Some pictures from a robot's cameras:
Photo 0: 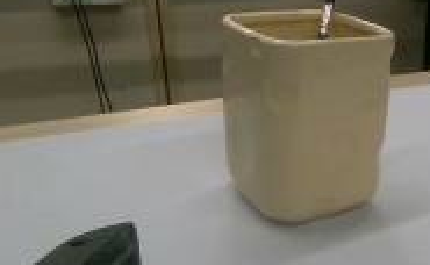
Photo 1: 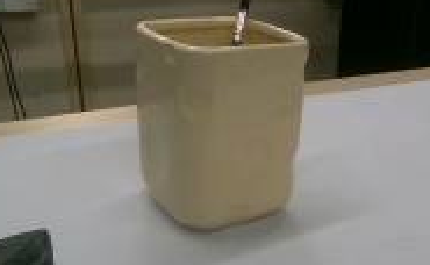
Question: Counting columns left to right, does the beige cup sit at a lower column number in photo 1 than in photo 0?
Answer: Yes.

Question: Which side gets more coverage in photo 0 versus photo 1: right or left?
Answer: Left.

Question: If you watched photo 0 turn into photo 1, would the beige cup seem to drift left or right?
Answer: Left.

